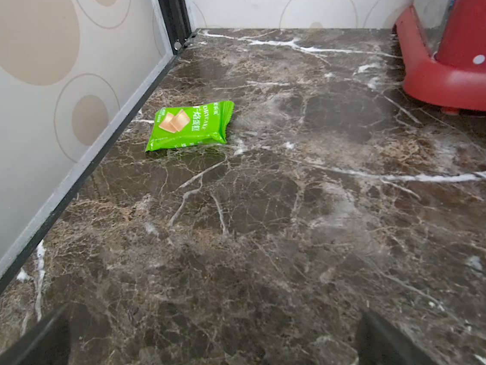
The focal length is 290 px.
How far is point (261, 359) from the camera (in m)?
0.16
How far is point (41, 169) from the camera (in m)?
0.30
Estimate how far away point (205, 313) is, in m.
0.18
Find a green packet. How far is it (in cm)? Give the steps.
Position in the image: (189, 125)
Endpoints: (153, 129), (229, 121)
Span in pixels = sqrt((229 - 153)^2 + (129 - 121)^2) = 76 px
Actual span: about 7.5 cm
Depth = focal length * actual span / span in pixels = 290 * 7.5 / 76 = 28.6 cm
